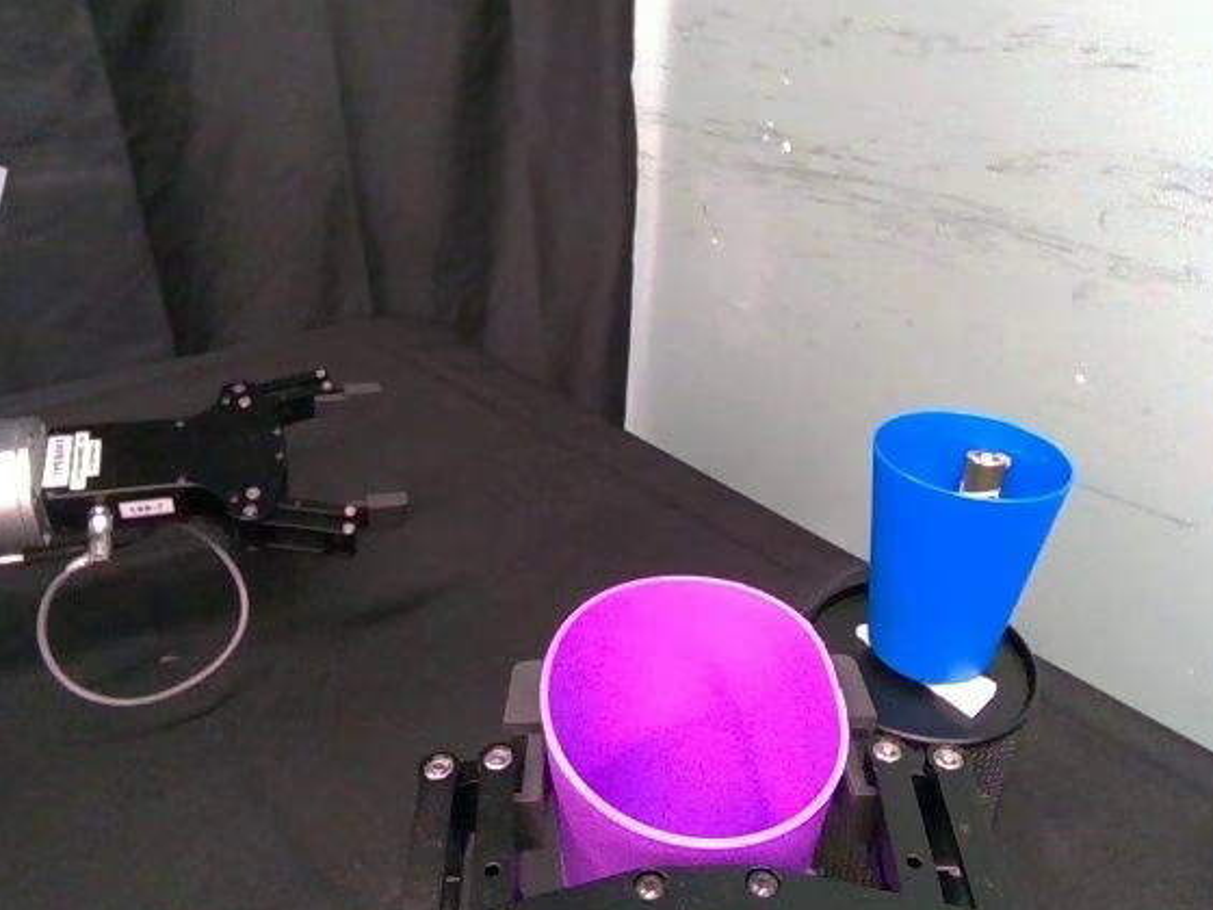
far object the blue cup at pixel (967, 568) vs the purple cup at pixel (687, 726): the blue cup
